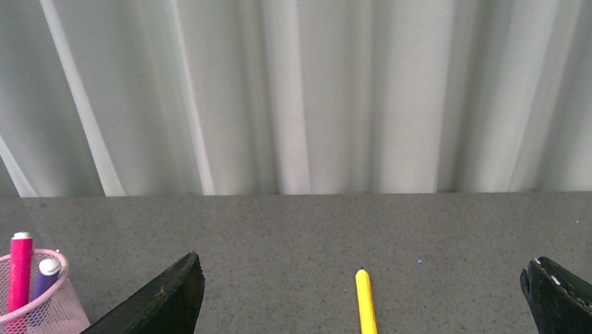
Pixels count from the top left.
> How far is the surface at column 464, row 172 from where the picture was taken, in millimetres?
It's about 565 millimetres away.
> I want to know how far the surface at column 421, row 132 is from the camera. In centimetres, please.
About 51.7 centimetres from the camera.
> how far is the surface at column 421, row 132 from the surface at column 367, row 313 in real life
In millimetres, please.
The distance is about 320 millimetres.
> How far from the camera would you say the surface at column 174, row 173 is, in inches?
About 24.3 inches from the camera.
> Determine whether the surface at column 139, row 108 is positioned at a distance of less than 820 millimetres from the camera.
yes
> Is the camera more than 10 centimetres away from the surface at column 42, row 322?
yes
